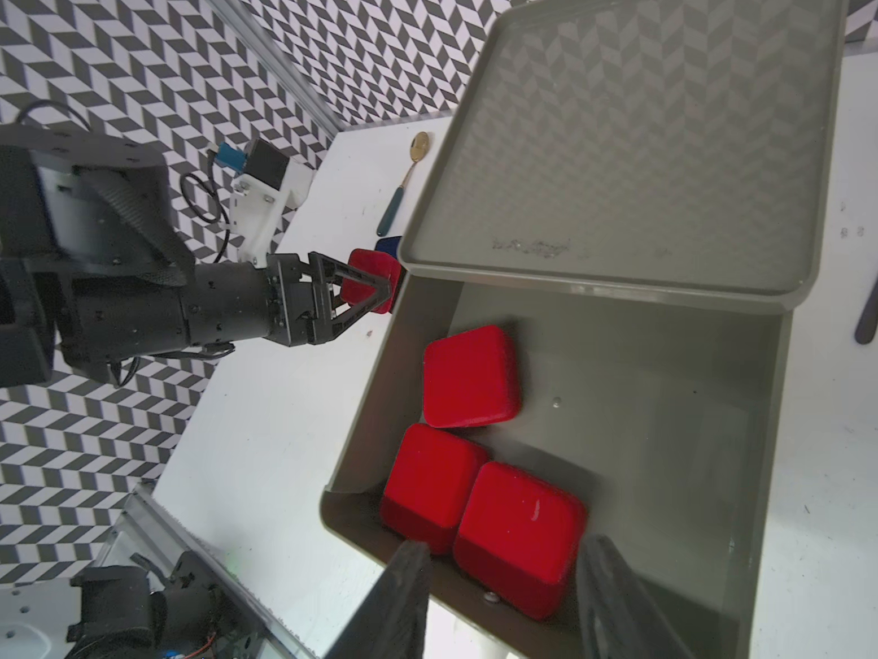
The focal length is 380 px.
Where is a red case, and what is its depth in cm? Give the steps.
Pixel: (471, 370)
Edges: (423, 383), (517, 371)
Apparent size = sqrt((517 - 423)**2 + (383 - 371)**2) = 95 px
Real size ~ 5.8 cm
Depth = focal length * real size / apparent size = 380 * 5.8 / 95 = 23.2 cm
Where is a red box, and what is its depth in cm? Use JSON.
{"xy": [524, 521], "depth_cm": 18.7}
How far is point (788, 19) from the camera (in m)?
0.17
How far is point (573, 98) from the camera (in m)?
0.21
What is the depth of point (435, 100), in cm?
62.0
